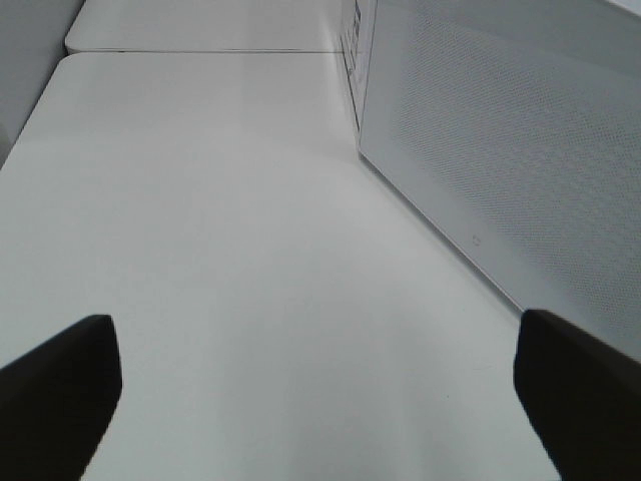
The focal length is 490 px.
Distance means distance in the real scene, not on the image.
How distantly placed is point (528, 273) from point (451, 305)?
0.07m

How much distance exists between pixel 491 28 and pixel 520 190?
0.11 meters

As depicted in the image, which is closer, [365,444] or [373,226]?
[365,444]

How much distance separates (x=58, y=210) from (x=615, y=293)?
479 mm

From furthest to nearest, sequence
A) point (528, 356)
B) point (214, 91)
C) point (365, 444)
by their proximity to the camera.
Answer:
point (214, 91), point (365, 444), point (528, 356)

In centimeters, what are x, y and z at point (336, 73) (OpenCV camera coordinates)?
(2.3, -19.1, 65.1)

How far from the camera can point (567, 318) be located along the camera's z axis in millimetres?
362

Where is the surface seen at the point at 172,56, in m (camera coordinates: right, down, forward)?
(-0.199, -0.221, 0.678)

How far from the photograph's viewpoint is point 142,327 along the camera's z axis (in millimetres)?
404

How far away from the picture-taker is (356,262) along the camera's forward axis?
0.45 meters

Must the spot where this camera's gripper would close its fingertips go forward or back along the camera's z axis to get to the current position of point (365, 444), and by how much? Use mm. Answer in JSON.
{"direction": "forward", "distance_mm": 223}

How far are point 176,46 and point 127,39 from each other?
0.243 feet

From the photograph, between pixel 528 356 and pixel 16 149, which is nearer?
pixel 528 356

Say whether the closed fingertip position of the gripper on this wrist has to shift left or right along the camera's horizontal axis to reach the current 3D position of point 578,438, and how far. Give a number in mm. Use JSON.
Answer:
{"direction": "right", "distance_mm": 51}

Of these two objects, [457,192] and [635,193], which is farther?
[457,192]

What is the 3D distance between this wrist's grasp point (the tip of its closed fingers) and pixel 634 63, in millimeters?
237

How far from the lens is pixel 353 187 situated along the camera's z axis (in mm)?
511

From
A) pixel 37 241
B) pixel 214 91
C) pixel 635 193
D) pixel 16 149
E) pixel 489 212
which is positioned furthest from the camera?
pixel 214 91

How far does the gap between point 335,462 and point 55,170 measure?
0.41 meters

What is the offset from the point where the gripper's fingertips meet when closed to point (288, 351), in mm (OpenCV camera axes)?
(-23, 73, 269)

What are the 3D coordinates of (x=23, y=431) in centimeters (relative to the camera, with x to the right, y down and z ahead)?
(-4.9, 3.6, 8.4)

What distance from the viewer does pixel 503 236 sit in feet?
1.29

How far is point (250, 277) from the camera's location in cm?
43.7

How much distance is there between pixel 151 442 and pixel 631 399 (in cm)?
33.5

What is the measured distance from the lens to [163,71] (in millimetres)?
654

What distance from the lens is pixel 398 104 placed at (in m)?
0.46

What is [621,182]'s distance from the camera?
286 mm
